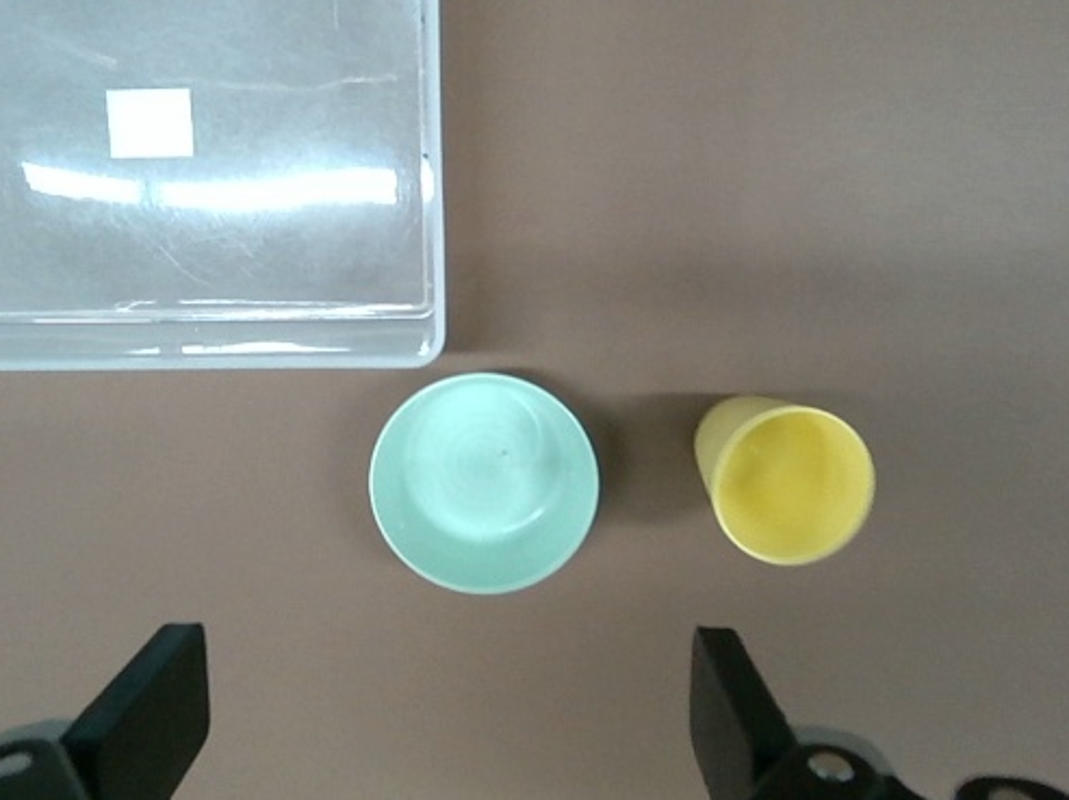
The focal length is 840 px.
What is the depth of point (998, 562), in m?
0.48
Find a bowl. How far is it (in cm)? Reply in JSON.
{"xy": [482, 482], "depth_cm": 48.0}
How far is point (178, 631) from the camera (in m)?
0.14
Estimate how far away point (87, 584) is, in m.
0.49
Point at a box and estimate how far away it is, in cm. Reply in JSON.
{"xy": [150, 263], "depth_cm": 46.1}
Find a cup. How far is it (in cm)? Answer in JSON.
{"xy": [786, 478], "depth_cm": 45.6}
